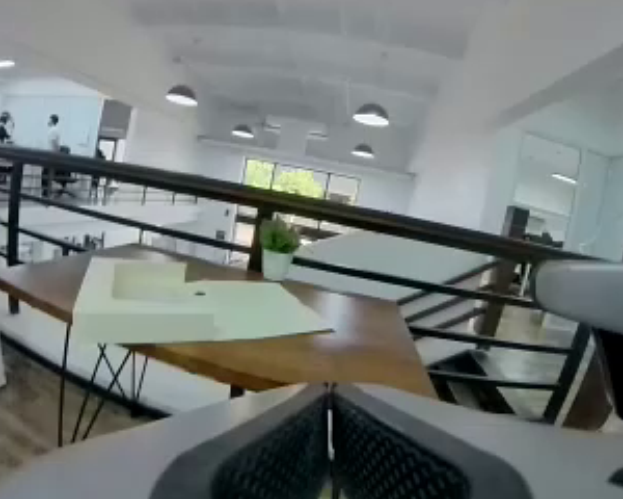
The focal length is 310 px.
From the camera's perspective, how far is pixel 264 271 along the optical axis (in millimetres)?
1016

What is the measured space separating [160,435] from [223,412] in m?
0.019

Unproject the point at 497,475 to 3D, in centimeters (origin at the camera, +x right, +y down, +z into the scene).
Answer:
(3.7, 4.7, 5.0)

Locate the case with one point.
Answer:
(196, 312)

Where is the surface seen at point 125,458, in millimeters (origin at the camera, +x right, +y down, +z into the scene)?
(-43, 49, 60)

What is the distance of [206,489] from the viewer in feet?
0.173

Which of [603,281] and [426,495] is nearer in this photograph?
[426,495]

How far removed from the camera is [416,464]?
0.219 feet

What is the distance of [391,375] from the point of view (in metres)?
0.587

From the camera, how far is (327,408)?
101 millimetres

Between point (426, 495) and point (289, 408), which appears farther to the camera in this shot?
point (289, 408)

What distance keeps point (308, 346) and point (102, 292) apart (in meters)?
0.450

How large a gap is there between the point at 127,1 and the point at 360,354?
16.278 ft

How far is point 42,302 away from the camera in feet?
1.947

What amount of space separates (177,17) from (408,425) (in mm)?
5134

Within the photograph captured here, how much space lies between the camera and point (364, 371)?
1.945ft

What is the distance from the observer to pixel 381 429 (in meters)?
0.080
